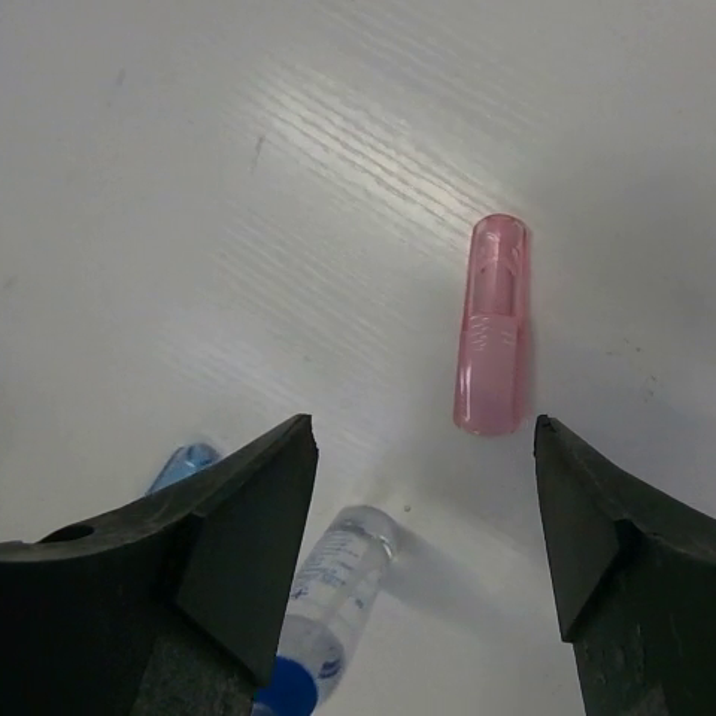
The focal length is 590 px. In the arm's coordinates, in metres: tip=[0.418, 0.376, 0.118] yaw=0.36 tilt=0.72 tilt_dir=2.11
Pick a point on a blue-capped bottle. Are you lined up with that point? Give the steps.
Blue-capped bottle: pixel (334, 589)
Going straight down, the gripper lands at: (465, 367)
Offset right in the picture ≈ -0.040 m
Offset up in the picture ≈ -0.073 m
Picture right, in the arm's axes = (cos(yaw), sin(yaw)) = (cos(0.36), sin(0.36)) = (0.936, 0.352)
Picture up, in the arm's axes = (-sin(yaw), cos(yaw)) = (-0.352, 0.936)
Move = offset right × picture right + offset up × picture up = -0.040 × (0.936, 0.352) + (-0.073) × (-0.352, 0.936) = (-0.012, -0.082) m
New position = tip + move = (0.418, 0.376) + (-0.012, -0.082) = (0.406, 0.294) m
Length of the move = √((-0.012)² + (-0.082)²) = 0.083 m
Lined up (within 0.02 m)? 0.083 ≥ 0.02, so no
